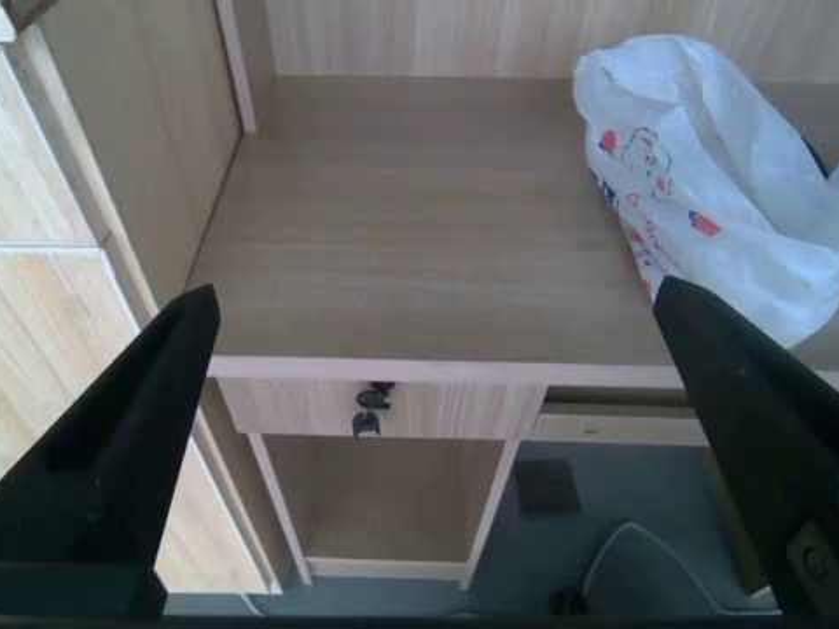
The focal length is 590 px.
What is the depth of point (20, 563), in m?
0.069
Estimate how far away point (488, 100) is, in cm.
68.0
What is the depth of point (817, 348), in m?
0.464
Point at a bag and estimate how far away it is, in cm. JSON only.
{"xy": [740, 224], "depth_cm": 39.6}
